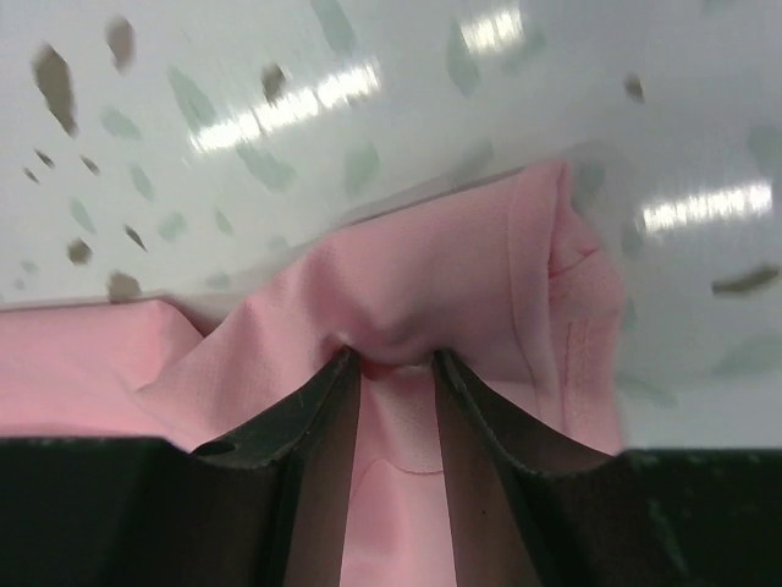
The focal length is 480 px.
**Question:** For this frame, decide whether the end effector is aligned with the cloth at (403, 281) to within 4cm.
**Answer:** yes

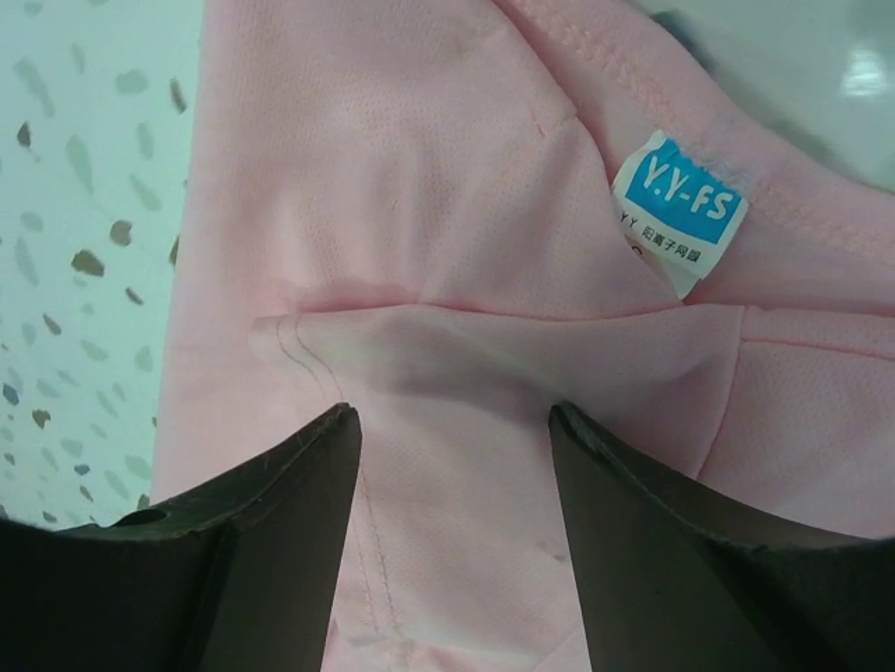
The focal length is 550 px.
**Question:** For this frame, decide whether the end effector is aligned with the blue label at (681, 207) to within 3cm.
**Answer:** no

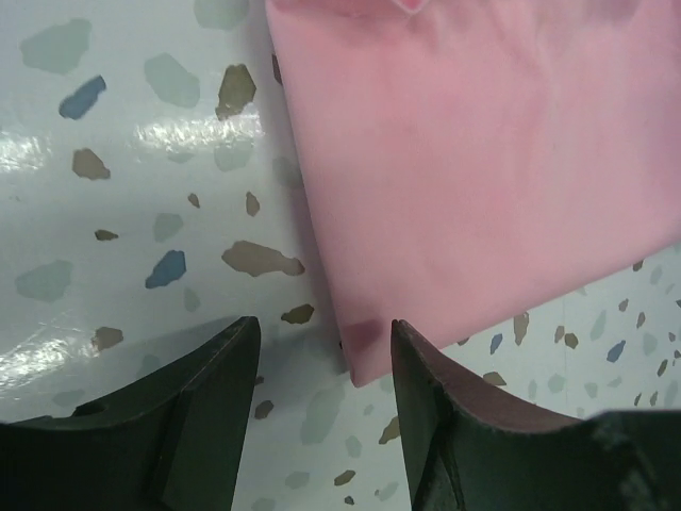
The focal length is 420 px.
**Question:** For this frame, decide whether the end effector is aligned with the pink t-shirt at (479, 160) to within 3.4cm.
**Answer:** no

